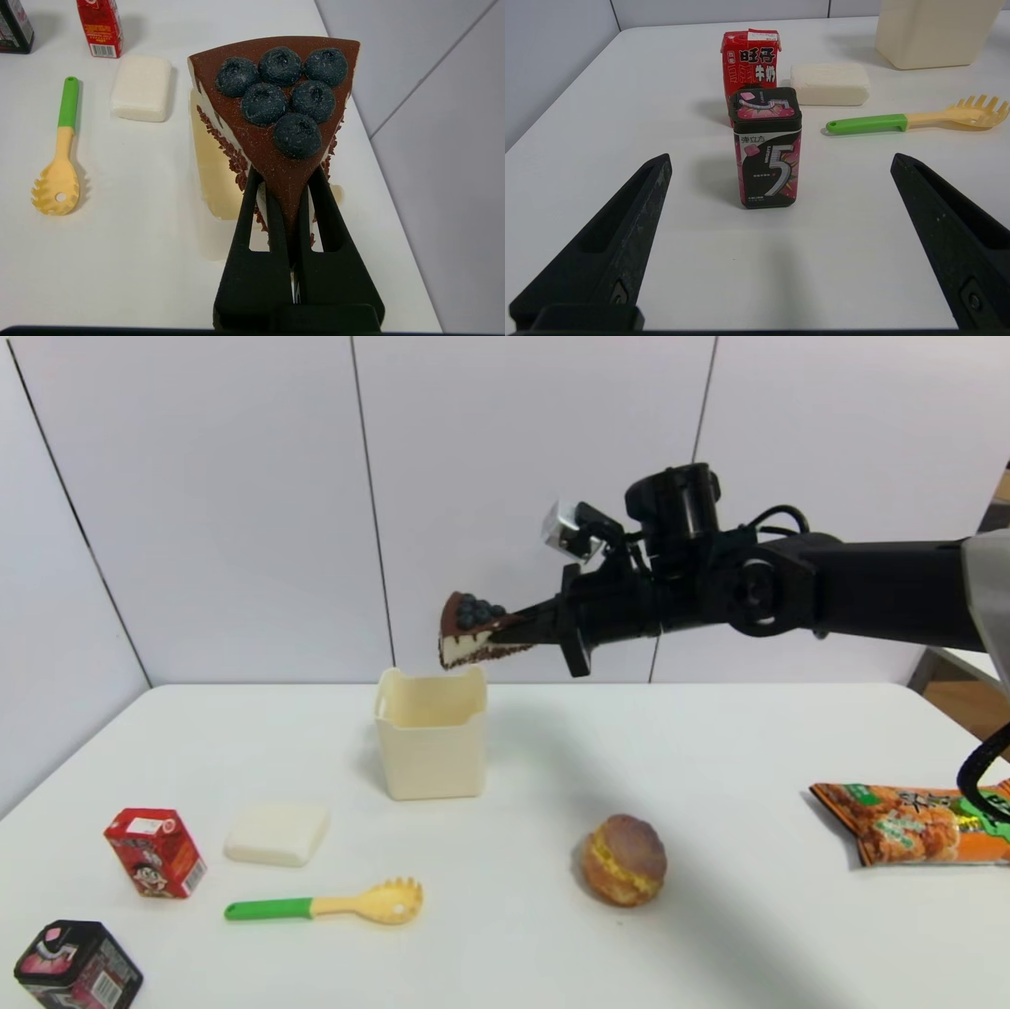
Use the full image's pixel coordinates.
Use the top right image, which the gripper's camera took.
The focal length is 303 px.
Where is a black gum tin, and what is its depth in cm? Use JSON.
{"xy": [766, 148], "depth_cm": 18.3}
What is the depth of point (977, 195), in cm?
22.3
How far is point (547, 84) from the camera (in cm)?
37.3
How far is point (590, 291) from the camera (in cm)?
6.4
